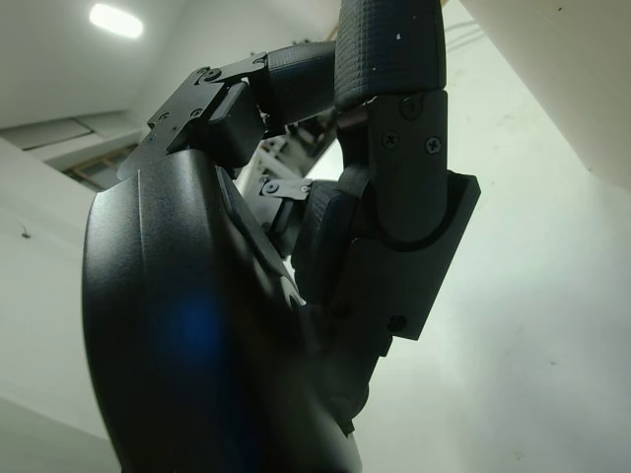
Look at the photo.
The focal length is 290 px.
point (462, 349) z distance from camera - 16 centimetres
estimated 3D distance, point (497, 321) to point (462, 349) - 2 centimetres
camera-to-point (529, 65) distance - 10 centimetres
